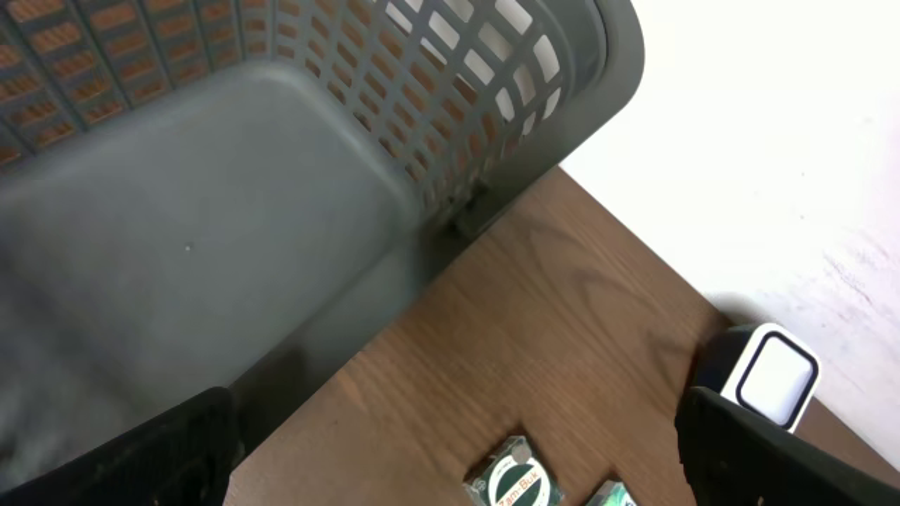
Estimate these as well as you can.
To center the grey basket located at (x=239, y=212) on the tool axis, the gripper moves 17.2 cm left and 6.0 cm down.
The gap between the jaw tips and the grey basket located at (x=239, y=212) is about 32.8 cm.
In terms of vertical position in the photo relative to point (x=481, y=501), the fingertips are further up.
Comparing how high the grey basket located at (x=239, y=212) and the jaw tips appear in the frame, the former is higher.
